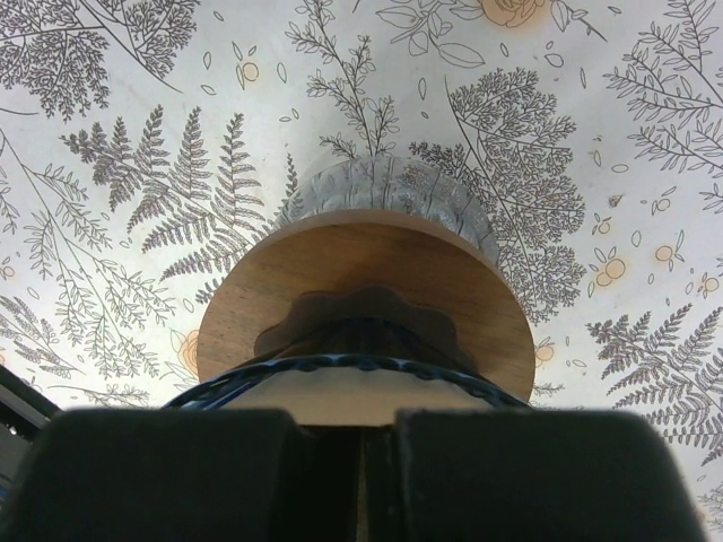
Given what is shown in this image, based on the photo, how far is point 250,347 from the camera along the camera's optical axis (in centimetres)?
13.0

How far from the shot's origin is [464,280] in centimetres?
11.6

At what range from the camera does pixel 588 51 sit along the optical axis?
0.186 meters

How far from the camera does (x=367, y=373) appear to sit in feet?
0.293

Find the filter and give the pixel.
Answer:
[362,393]

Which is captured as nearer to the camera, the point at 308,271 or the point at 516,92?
the point at 308,271

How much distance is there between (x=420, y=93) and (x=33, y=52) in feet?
0.571

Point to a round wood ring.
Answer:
[362,283]

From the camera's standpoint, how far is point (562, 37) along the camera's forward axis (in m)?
0.184

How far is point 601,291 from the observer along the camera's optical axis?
234mm

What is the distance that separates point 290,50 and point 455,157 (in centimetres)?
8.8

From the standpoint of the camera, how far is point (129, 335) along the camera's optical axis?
25.9 cm

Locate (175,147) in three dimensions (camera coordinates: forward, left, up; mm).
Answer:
(211, 91, 62)

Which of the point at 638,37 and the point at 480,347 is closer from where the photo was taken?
the point at 480,347

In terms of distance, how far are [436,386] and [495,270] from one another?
4.2 cm

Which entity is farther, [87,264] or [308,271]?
[87,264]

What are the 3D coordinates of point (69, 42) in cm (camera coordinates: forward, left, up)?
(19.3, 13.1, 10.3)

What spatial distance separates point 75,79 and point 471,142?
18.4 cm

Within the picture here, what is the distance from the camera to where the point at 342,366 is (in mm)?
90
